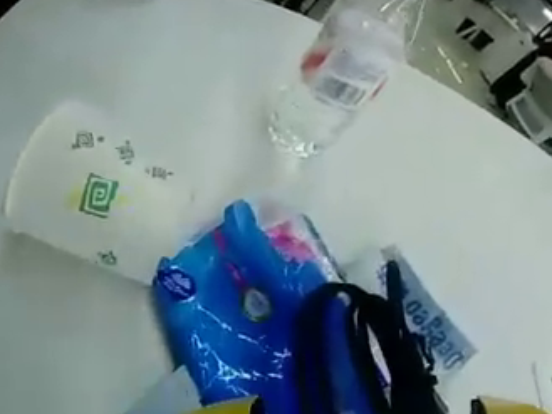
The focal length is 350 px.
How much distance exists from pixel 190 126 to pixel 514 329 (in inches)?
13.43

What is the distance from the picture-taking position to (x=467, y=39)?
4.094m

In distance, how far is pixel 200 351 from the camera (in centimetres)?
15.5

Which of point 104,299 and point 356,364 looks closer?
point 356,364

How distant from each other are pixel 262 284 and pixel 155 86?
187 mm

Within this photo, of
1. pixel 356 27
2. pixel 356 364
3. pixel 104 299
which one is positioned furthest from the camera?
pixel 356 27

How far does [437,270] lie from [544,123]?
2451mm

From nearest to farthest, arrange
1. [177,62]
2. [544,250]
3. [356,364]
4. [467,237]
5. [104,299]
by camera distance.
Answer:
[356,364] → [104,299] → [177,62] → [467,237] → [544,250]

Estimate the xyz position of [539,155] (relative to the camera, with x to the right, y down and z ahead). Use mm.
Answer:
(541, -129, 591)

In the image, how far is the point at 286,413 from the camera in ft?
0.469

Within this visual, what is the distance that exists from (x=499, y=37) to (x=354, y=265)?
4936 mm

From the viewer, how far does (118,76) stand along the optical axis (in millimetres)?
254

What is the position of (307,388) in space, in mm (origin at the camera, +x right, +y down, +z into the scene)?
(10, 73, 131)

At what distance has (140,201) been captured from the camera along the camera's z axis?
147 millimetres

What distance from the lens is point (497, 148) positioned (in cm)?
48.3

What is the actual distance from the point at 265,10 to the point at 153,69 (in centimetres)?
20.2

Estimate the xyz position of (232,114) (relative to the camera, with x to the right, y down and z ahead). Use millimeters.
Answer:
(-37, -73, 277)

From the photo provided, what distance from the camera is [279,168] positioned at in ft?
0.872

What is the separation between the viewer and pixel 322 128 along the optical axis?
250 mm

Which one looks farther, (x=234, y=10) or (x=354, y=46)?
(x=234, y=10)

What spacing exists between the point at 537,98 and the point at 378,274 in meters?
2.581

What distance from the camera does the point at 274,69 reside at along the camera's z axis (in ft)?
1.104
